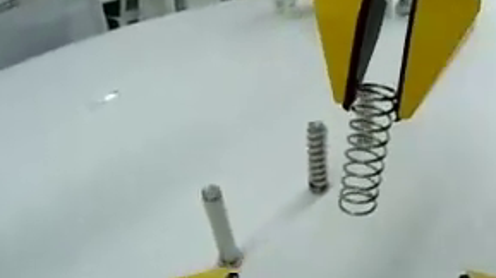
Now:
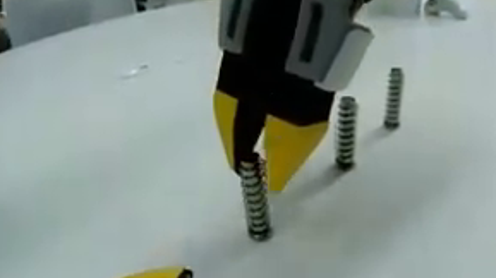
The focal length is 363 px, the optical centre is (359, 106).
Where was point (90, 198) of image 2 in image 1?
[70, 234]
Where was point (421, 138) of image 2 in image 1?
[396, 152]
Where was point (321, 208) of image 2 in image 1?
[298, 233]
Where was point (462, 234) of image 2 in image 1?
[441, 251]
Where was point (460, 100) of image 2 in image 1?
[435, 107]
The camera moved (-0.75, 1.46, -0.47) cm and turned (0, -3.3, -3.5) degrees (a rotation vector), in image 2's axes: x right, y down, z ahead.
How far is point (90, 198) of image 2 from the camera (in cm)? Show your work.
In image 1: (70, 234)
Lens distortion: too large to triangulate
Depth by eye ≈ 21.8 cm
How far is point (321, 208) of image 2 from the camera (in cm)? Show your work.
In image 1: (298, 233)
Lens distortion: too large to triangulate
Depth by eye ≈ 23.9 cm
